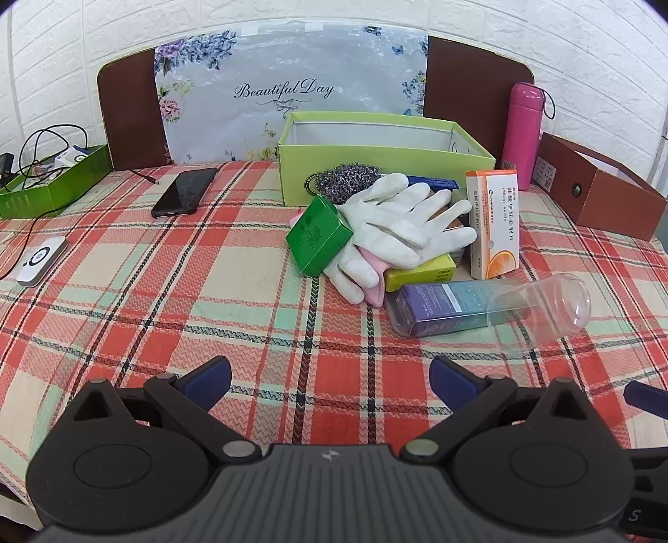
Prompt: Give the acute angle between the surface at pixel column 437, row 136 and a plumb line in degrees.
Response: 4°

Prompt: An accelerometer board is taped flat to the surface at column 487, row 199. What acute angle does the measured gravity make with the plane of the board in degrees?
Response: 27°

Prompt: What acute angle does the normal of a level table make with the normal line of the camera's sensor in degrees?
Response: 48°

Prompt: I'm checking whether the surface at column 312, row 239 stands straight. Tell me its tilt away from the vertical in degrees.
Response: 40°

